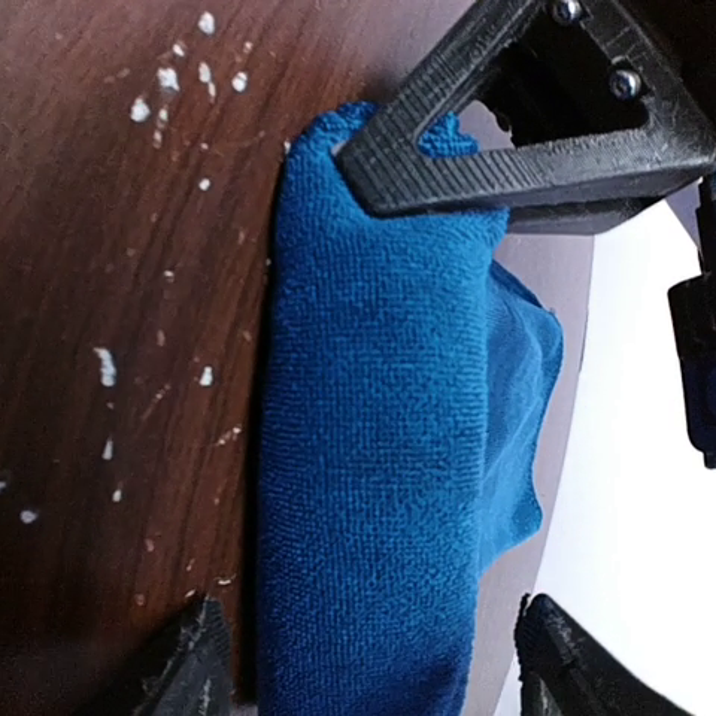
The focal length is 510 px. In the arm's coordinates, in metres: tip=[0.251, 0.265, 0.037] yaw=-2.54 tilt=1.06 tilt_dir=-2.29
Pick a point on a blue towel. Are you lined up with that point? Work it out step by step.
Blue towel: pixel (415, 357)
Where the gripper would land if lowered straight down: (373, 626)
Gap right in the image ≈ 0.012 m
Gap up in the image ≈ 0.053 m
Image right, in the arm's axes = (cos(yaw), sin(yaw)) = (cos(-2.54), sin(-2.54)) = (-0.824, -0.566)
Image up, in the arm's axes = (-sin(yaw), cos(yaw)) = (0.566, -0.824)
Move = gap right × image right + gap up × image up = 0.012 × (-0.824, -0.566) + 0.053 × (0.566, -0.824) = (0.020, -0.050) m
Goal = tip + move = (0.251, 0.265) + (0.020, -0.050) = (0.271, 0.215) m
Length of the move = √(0.020² + (-0.050)²) = 0.054 m
Lined up (within 0.02 m)? 0.054 ≥ 0.02, so no
